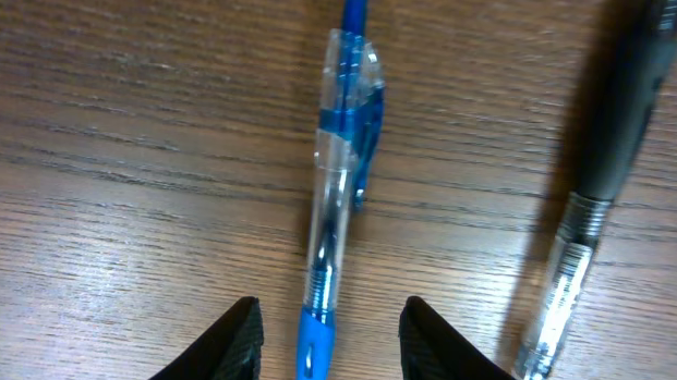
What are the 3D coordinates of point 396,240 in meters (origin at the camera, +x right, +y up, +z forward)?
(0.018, -0.016, 0.111)

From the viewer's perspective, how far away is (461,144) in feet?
0.329

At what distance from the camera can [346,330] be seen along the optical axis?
0.123m

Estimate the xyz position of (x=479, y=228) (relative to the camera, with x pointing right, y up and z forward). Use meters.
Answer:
(0.044, -0.012, 0.110)

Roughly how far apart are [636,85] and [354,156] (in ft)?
0.235

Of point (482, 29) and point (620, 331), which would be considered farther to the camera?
point (620, 331)

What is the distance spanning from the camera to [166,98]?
0.308ft

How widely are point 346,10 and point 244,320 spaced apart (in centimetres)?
7.6

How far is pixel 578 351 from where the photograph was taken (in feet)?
0.423

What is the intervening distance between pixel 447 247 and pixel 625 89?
0.062 meters

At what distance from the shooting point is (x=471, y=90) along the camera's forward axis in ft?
0.312

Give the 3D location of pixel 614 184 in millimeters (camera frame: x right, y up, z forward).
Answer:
(74, 1, 94)

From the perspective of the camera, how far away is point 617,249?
0.114m

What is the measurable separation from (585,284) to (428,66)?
0.092 m

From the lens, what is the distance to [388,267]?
114mm

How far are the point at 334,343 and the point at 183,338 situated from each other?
0.053 m

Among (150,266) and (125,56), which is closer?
(125,56)

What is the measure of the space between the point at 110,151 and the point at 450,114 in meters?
0.095

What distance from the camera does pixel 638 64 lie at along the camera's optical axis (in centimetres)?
8.6

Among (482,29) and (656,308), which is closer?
(482,29)

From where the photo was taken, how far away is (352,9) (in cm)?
8.4
